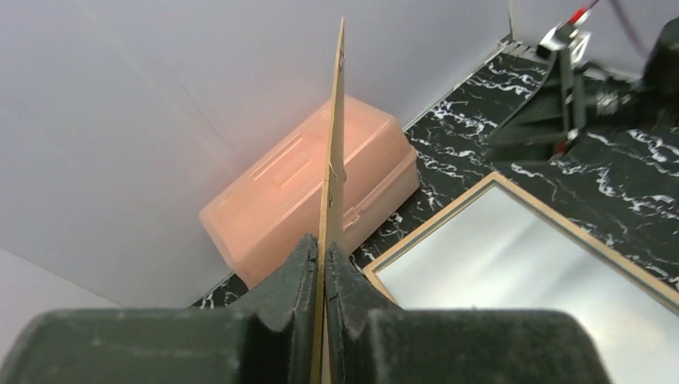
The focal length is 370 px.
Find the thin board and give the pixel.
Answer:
(336, 119)

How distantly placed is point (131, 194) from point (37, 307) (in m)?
0.24

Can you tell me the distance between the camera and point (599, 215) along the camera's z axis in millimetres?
647

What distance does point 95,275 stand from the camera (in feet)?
2.40

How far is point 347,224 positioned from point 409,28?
479 mm

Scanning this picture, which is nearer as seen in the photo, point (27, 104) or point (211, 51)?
point (27, 104)

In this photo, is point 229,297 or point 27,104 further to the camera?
point 229,297

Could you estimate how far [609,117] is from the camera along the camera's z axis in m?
0.42

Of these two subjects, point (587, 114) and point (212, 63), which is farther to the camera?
point (212, 63)

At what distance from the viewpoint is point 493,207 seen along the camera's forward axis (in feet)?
2.39

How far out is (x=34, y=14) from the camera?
0.51m

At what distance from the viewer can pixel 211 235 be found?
689 mm

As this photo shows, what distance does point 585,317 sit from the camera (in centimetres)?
55.8

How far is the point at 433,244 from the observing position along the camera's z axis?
2.389 ft

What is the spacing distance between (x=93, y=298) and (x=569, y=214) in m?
0.93

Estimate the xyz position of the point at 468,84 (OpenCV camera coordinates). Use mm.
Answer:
(332, -279, 976)

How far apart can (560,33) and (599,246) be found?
0.35m

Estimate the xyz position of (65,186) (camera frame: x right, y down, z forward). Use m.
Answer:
(-0.481, -0.010, 0.628)
